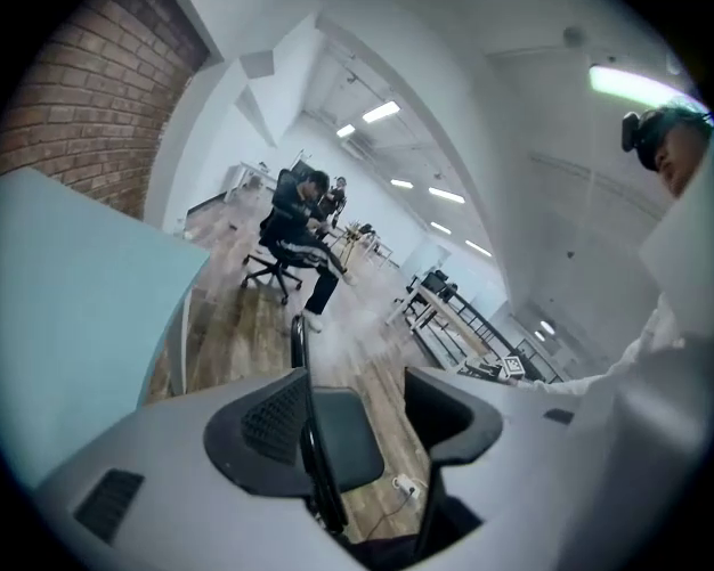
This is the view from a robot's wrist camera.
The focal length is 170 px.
Q: Range to the spot at pixel <242, 317>?
A: 1.11m.
Q: Is the camera more than 3m away from the spot at pixel <374, 321>? Reply YES or NO.
A: NO.
Q: what depth is the spot at pixel <224, 282> at
A: 1.23m.
Q: Work out whether the spot at pixel <497, 253> or the spot at pixel <309, 318> is the more distant one.
A: The spot at pixel <497, 253>.
Q: Calculate the distance from the spot at pixel <242, 317> to the spot at pixel <309, 318>.
A: 0.59m.
Q: Work out how far the spot at pixel <338, 300> is from the camera's viewpoint.
A: 2.28m.
Q: From where this photo was taken, how far away is the spot at pixel <440, 356>?
A: 2.58m.
